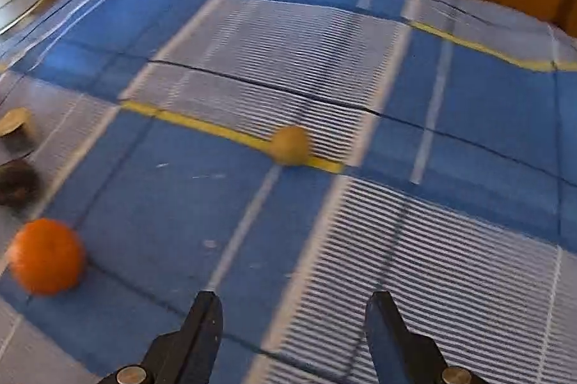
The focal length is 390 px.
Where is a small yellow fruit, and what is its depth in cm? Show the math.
Location: (288, 145)
Edges: (269, 145), (310, 145)
Apparent size = 310 − 269 = 41 px
Actual size ≈ 2.3 cm
Depth = focal length × actual size ÷ apparent size = 390 × 2.3 ÷ 41 = 21.9 cm
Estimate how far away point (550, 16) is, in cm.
30.0
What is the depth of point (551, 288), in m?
0.174
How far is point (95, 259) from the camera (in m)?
0.200
